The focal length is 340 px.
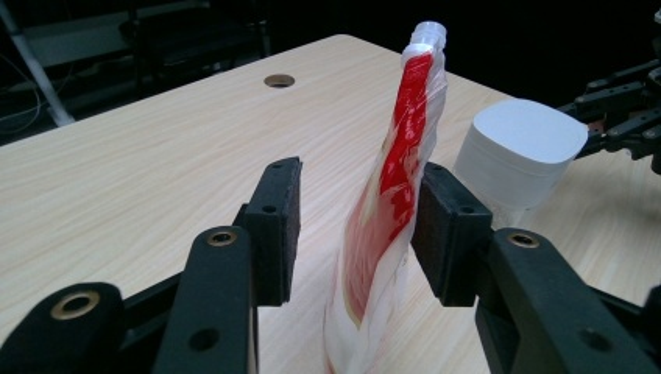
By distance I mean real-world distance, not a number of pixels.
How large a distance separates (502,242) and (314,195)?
29.2 cm

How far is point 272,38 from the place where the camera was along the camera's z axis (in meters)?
1.537

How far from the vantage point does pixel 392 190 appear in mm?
82

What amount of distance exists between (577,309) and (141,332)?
0.076 m

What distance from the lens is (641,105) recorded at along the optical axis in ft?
0.987

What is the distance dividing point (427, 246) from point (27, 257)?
0.345 m

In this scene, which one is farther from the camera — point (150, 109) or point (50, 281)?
point (150, 109)

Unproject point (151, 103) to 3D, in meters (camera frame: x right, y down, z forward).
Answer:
(-0.251, -0.118, 0.473)

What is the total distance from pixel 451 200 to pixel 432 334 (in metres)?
0.209

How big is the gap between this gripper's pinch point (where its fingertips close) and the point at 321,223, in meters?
0.220

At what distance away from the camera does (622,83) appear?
12.17 inches

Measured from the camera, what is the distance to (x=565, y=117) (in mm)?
274

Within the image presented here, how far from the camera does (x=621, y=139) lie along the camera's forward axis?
0.934ft

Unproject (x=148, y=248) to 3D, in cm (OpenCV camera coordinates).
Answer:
(-16.1, 5.4, 29.9)

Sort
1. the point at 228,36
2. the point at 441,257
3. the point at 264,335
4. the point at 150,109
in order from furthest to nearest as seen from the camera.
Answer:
1. the point at 228,36
2. the point at 150,109
3. the point at 264,335
4. the point at 441,257

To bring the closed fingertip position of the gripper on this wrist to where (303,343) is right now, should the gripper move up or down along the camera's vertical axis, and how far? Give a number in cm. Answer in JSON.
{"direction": "down", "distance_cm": 10.7}

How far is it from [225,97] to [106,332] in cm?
48.3

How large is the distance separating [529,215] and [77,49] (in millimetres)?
1649

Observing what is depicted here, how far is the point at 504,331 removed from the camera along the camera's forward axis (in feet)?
0.225

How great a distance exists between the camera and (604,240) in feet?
1.097

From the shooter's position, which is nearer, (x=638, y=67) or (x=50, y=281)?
(x=50, y=281)

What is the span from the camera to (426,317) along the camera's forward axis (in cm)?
26.7

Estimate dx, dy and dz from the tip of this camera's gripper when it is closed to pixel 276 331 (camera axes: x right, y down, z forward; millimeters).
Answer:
(-50, 100, 139)

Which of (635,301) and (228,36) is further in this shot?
(228,36)

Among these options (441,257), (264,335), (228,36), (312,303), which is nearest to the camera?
(441,257)

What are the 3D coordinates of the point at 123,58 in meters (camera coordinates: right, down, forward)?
(-1.177, -0.734, 1.912)

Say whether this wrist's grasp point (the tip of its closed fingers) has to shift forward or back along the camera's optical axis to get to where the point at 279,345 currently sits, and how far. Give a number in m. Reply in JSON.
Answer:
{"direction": "forward", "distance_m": 0.131}
